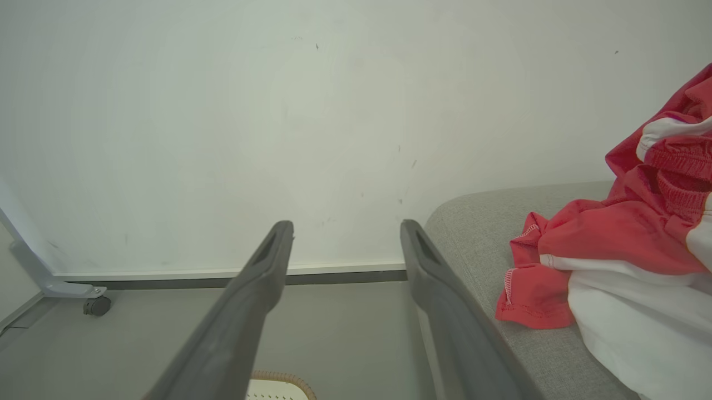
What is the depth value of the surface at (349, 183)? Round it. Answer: Roughly 64 centimetres
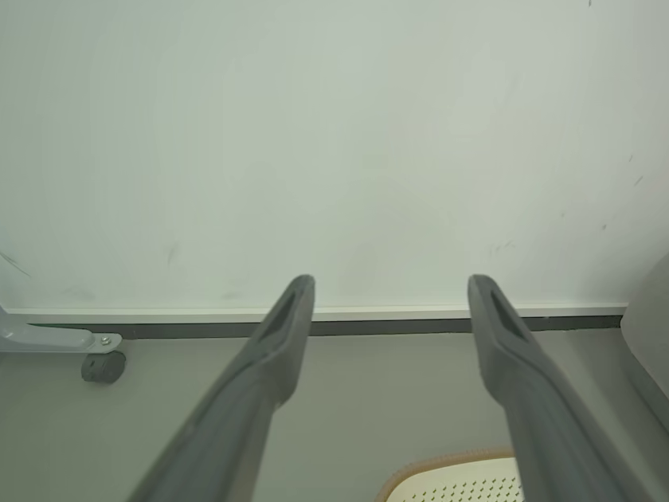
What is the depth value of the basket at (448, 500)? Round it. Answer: Roughly 48 centimetres
